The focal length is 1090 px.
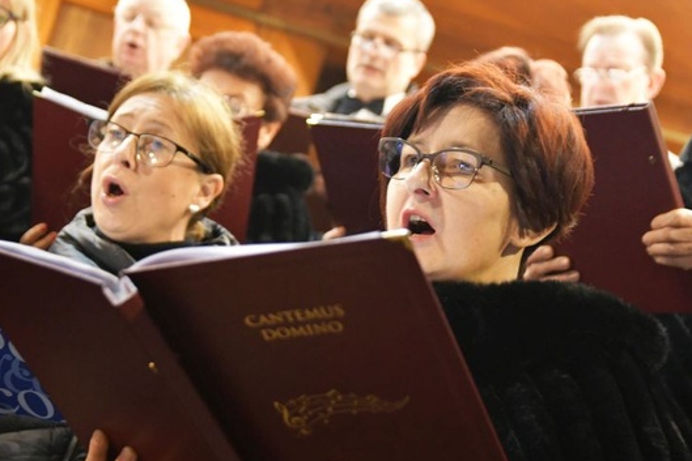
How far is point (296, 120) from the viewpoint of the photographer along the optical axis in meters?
3.03

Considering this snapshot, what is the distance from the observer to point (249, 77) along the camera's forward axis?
9.68 ft

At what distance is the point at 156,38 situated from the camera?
326cm

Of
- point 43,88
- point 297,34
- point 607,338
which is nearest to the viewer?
point 607,338

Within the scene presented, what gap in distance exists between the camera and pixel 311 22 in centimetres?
537

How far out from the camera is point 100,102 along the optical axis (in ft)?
8.94

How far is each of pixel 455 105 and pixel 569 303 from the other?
13.4 inches

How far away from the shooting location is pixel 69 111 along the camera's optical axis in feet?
7.36

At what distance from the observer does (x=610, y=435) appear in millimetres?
1408

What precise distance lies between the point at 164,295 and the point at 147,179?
1.02 metres

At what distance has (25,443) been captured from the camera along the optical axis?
5.21 feet

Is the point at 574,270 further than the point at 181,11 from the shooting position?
No

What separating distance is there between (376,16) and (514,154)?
1909 millimetres

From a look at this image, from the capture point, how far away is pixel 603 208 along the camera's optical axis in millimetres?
1934

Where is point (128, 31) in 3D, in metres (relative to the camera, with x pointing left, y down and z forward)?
(0.64, -0.59, 3.25)

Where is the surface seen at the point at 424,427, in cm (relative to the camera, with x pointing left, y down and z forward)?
(-7, 19, 103)

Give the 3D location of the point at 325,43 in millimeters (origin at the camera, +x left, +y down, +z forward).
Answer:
(105, -935, 5490)

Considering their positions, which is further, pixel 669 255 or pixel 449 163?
pixel 669 255

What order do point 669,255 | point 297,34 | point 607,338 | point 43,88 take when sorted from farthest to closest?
point 297,34 > point 43,88 > point 669,255 > point 607,338

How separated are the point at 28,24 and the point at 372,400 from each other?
2100 millimetres

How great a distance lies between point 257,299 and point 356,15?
4.53m

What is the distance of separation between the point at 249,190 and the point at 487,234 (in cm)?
103

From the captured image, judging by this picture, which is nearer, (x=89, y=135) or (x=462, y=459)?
(x=462, y=459)
